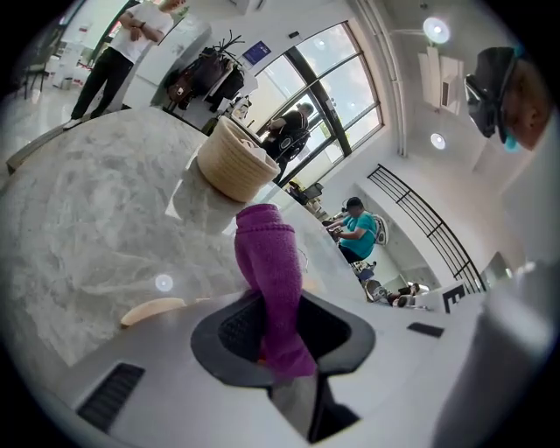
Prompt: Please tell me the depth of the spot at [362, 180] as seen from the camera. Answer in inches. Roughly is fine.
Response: 182in

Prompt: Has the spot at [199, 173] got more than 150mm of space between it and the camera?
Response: yep

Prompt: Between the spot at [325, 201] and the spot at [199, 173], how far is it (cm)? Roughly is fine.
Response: 514cm

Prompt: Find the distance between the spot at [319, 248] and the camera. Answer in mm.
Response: 518mm

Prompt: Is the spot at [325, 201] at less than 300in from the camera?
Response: yep

